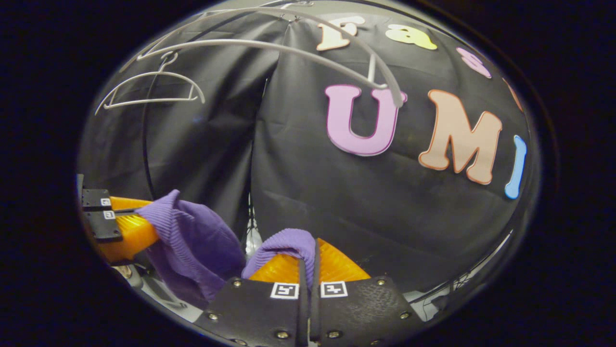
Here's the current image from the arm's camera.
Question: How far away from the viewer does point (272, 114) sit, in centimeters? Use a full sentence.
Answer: The distance between the lens and point (272, 114) is 67.6cm.

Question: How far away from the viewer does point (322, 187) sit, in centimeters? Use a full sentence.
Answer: The distance between the lens and point (322, 187) is 61.2cm.

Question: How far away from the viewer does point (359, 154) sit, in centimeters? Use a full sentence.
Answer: The distance between the lens and point (359, 154) is 52.5cm.

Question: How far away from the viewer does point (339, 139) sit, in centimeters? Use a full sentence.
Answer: The distance between the lens and point (339, 139) is 55.9cm.

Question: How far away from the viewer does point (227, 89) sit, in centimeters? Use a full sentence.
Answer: The distance between the lens and point (227, 89) is 48.4cm.

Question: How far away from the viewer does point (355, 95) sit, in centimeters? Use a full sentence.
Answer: The distance between the lens and point (355, 95) is 46.6cm.

